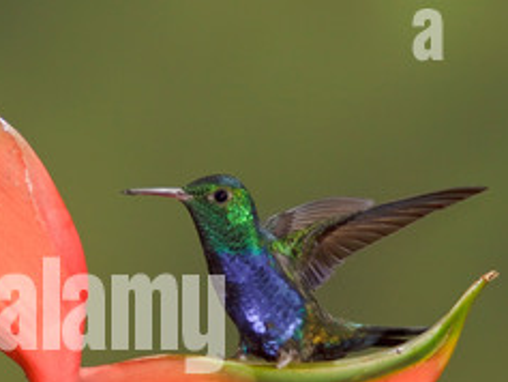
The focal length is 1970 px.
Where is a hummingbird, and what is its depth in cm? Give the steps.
Location: (294, 265)
Edge pixels: (123, 192), (423, 329)
Apparent size = √((423 - 123)² + (329 - 192)²) = 330 px
Real size ≈ 7.2 cm
Distance from the camera = focal length · real size / apparent size = 1970 · 7.2 / 330 = 43.0 cm
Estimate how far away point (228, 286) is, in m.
0.43
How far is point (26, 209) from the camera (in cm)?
38.1
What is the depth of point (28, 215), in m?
0.38
